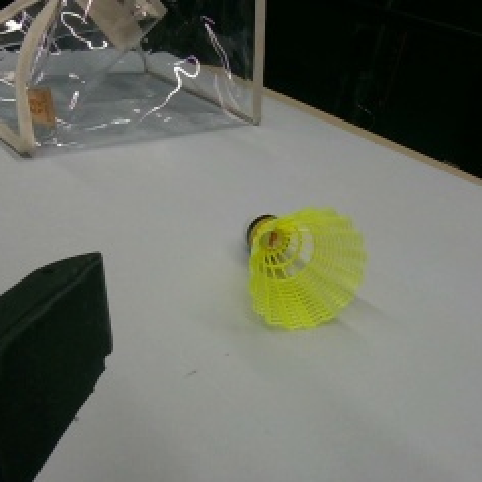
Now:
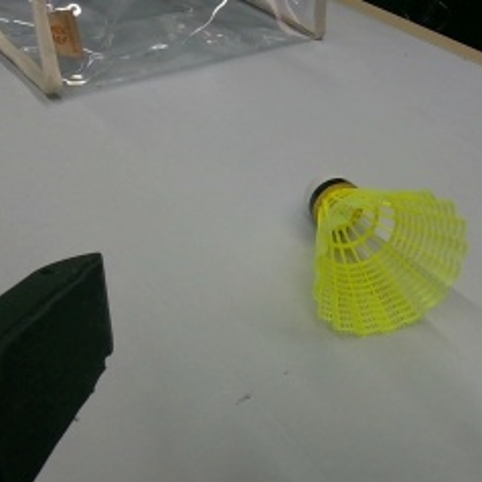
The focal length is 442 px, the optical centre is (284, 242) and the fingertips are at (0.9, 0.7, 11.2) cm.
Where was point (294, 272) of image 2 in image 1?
[234, 286]
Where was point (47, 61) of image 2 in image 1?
[24, 126]
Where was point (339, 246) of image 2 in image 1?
[270, 266]
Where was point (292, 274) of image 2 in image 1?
[232, 287]
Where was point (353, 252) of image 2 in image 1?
[282, 271]
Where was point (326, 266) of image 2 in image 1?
[259, 278]
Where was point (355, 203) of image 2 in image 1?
[281, 231]
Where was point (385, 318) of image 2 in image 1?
[308, 318]
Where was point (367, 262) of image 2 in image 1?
[293, 278]
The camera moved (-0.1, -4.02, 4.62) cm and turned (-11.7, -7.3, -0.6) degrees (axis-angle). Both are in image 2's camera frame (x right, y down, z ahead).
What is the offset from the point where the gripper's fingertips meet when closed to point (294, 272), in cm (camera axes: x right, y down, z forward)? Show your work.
In image 1: (234, 286)
Lens distortion: small
Without the rotation = (234, 286) rotated by (11.7, 7.3, 0.6) degrees = (291, 195)
Shift in y = 195 - 272 = -77 px
Pixels from centre = 195 - 242 = -47 px
Depth = (focal length * move down - pixels from centre * move ahead) / shift = (442 * (-4.02) - (-47) * 4.62) / (-77) = (-1776.84 - (-217.14)) / (-77) = -1559.7 / (-77) = 20.3 cm
Right of the camera = (x - centre x) * depth / focal length = (294 - 284) * 20.3 / 442 = 0.5 cm
Down from the camera = (y - centre y) * depth / focal length = (272 - 242) * 20.3 / 442 = 1.4 cm
From the fingertips = (right, down, depth) - fingertips = (0.5, 1.4, 20.3) - (0.9, 0.7, 11.2) = (-0.4, 0.7, 9.1) cm
Is that point where the fingertips would close? no
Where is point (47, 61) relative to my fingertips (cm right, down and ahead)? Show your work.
In image 1: (24, 126)
Lens distortion: small
Without the rotation = (24, 126) rotated by (11.7, 7.3, 0.6) degrees = (80, 31)
Shift in x = 80 - 47 = 33 px
Pixels from centre = 80 - 284 = -204 px
Depth = (focal length * move right - pixels from centre * move ahead) / shift = (442 * (-0.1) - (-204) * 4.62) / 33 = (-44.2 - (-942.48)) / 33 = 898.28 / 33 = 27.2 cm
Right of the camera ~ -14.8 cm
Down from the camera ~ -11.2 cm
From the fingertips = (right, down, depth) - fingertips = (-14.8, -11.2, 27.2) - (0.9, 0.7, 11.2) = (-15.7, -11.9, 16.0) cm
Is that point where the fingertips would close? no
